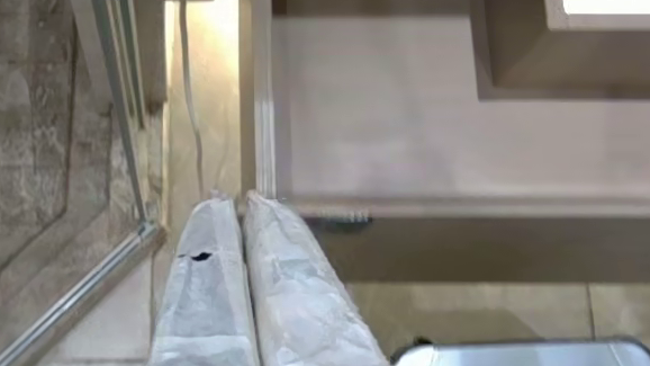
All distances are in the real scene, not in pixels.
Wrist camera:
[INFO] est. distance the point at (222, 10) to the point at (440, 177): 410 mm
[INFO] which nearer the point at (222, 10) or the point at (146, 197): the point at (146, 197)
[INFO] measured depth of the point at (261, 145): 569 mm
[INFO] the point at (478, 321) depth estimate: 909 mm
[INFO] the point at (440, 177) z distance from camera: 731 mm
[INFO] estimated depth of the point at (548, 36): 670 mm
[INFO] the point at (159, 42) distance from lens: 758 mm
